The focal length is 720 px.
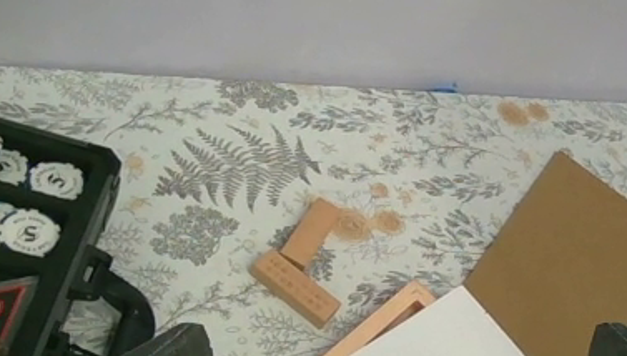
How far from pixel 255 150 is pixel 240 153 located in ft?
0.053

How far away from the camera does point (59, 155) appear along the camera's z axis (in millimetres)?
568

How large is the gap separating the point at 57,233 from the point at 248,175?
19.0cm

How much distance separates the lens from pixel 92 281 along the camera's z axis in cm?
50.9

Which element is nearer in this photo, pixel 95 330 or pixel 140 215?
pixel 95 330

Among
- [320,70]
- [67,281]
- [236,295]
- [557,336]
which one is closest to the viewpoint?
[67,281]

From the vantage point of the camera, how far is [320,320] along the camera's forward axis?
57.3 cm

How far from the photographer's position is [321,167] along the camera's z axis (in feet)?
2.277

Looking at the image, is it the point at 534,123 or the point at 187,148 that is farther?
the point at 534,123

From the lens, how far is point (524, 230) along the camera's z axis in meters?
0.711

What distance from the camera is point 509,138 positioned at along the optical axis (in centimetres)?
80.1

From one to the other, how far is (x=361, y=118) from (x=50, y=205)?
333 mm

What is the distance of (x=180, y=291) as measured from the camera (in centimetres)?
56.9

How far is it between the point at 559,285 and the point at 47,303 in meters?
0.455

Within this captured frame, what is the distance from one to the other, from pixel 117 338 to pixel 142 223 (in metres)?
0.119

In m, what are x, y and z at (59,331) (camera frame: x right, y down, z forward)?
(-0.162, 0.100, 0.479)

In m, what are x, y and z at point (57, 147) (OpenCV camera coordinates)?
(-0.188, -0.021, 0.568)

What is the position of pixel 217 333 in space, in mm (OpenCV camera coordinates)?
(-72, 119, 553)

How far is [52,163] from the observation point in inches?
22.26

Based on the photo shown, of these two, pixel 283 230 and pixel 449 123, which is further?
pixel 449 123

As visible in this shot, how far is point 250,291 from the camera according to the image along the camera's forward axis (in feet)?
1.916

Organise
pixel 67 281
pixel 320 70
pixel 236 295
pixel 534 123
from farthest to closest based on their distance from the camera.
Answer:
pixel 534 123
pixel 320 70
pixel 236 295
pixel 67 281

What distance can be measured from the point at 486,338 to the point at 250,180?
25.5 cm
